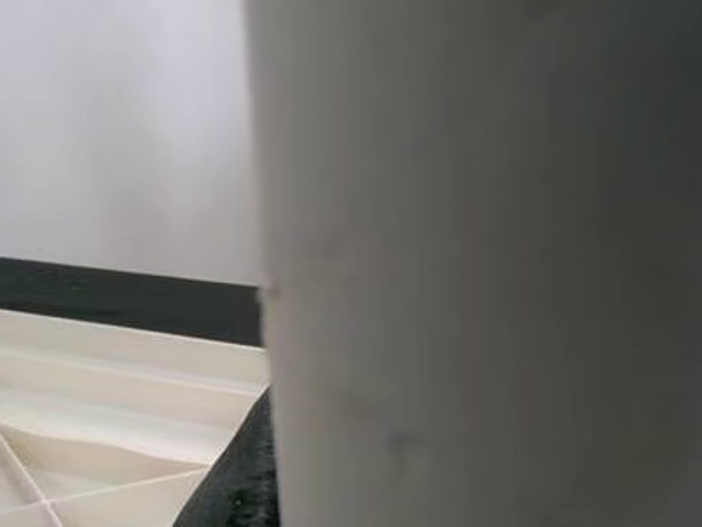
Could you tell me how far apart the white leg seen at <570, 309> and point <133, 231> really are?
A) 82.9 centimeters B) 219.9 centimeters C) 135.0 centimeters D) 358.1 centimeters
A
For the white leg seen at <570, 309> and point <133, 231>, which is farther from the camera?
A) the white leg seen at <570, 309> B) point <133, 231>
B
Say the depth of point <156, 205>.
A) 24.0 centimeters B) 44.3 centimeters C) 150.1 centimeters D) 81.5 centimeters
D
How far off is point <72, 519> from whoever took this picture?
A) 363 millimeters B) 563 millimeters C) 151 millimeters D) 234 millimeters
A
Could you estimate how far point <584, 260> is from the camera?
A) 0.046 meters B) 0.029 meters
A
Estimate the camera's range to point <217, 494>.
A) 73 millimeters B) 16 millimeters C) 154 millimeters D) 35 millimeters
A
